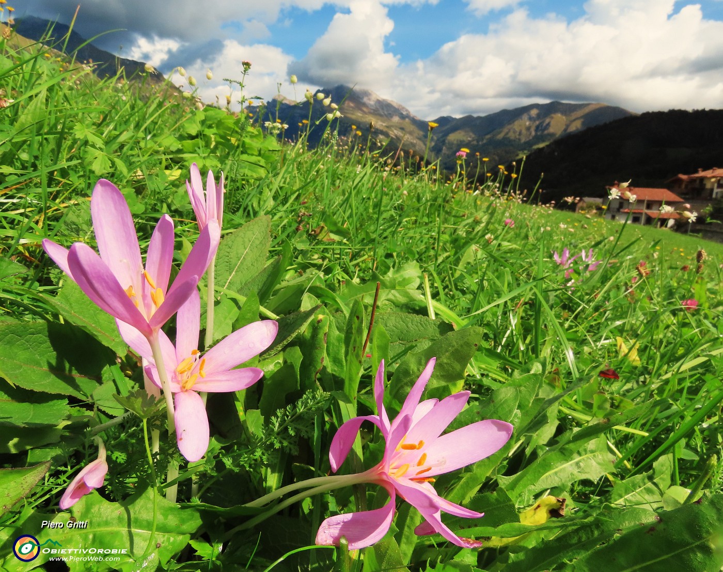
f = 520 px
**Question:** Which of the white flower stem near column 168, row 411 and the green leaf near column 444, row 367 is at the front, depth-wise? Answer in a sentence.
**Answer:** Between the white flower stem near column 168, row 411 and the green leaf near column 444, row 367, the one that comes first in depth is the white flower stem.

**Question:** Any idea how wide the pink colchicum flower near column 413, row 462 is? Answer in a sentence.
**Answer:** The width across the pink colchicum flower near column 413, row 462 works out to 2.9 in.

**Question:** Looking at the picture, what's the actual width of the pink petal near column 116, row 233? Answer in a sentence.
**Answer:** The span of the pink petal near column 116, row 233 from edge to edge is 0.5 in.

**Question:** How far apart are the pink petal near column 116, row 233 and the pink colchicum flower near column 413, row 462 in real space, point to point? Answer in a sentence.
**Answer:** Between the pink petal near column 116, row 233 and the pink colchicum flower near column 413, row 462, the distance is 5.2 in.

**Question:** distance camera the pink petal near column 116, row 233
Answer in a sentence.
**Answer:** The picture puts the pink petal near column 116, row 233 at a depth of 6.7 in.

